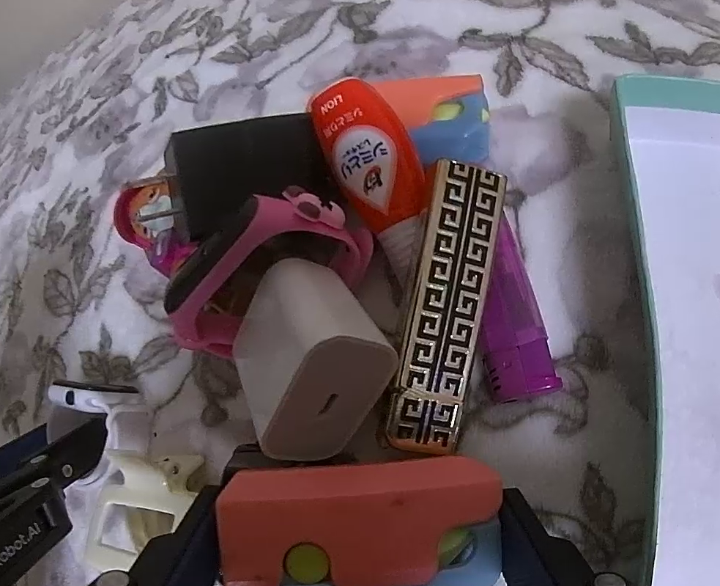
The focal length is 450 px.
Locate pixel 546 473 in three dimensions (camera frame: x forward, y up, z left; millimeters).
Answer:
(110, -48, -52)

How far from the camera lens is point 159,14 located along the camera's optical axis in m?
0.351

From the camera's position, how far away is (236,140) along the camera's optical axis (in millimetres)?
135

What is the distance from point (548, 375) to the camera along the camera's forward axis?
11.3 cm

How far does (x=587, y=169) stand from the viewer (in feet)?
0.457

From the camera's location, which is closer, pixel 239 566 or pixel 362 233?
pixel 239 566

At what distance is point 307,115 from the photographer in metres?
0.146

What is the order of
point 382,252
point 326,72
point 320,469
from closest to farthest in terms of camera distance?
1. point 320,469
2. point 382,252
3. point 326,72

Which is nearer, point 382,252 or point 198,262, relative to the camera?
point 198,262

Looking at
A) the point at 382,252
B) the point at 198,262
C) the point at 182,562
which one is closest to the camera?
the point at 182,562

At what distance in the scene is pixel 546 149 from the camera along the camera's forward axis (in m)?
0.148

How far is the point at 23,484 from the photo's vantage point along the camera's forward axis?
109mm

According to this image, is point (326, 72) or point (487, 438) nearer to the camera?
point (487, 438)

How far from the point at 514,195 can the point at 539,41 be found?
8.9cm

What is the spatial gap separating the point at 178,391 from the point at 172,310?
5.3cm

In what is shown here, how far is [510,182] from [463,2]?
0.123 meters

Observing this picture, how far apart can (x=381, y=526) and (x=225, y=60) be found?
26.8cm

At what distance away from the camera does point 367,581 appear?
0.085 metres

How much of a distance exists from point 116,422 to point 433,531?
0.123 m

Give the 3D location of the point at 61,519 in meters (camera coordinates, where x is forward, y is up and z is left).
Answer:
(0.107, -0.068, 0.097)

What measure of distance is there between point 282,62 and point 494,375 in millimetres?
199

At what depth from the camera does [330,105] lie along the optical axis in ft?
0.444

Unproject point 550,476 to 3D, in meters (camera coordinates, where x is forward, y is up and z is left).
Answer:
(0.109, -0.049, -0.053)
